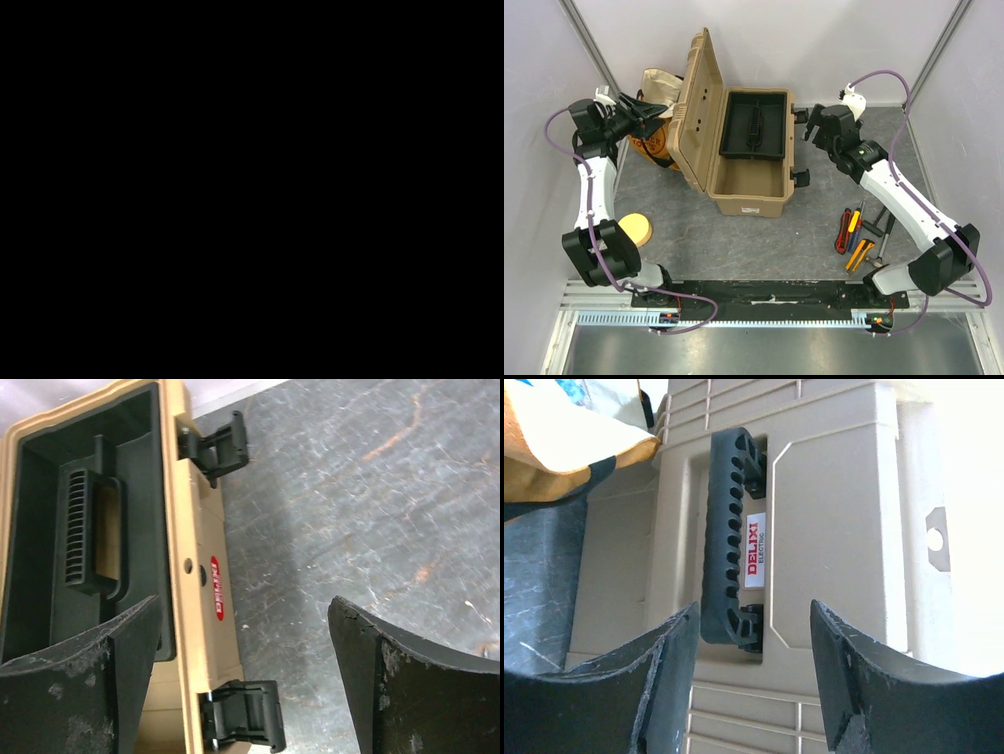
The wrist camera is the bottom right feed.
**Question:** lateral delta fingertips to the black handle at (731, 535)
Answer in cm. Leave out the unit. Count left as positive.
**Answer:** 1.4

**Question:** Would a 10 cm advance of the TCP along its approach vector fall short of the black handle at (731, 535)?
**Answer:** No.

